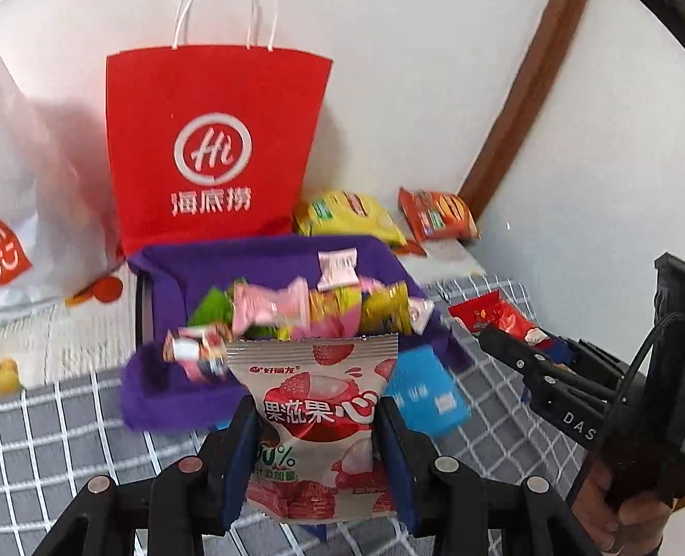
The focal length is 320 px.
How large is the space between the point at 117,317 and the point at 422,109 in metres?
0.566

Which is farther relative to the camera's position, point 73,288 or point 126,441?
point 73,288

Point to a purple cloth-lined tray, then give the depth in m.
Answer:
(178, 399), 0.212 m

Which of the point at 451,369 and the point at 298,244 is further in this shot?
the point at 298,244

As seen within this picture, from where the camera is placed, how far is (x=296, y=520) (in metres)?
0.089

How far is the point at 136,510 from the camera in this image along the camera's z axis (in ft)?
0.164

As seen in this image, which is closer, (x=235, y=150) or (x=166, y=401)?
(x=166, y=401)

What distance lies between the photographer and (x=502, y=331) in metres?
0.186

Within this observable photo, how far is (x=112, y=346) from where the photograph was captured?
26.1cm

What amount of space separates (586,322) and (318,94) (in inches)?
24.01

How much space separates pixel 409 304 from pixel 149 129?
1.141 feet

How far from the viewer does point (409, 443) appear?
0.080 meters

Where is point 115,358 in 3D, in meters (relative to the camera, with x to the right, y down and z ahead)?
(-0.226, 0.073, 0.251)

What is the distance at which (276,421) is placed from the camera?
9.7cm

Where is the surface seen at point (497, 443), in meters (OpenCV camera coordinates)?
(0.187, 0.184, 0.303)

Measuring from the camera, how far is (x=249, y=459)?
84 mm

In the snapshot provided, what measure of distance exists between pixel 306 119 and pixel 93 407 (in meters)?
0.360

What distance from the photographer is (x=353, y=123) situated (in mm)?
473

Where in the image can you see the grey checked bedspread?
(39,445)

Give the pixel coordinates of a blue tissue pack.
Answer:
[426,394]

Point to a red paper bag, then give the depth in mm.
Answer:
(215,151), 303 mm
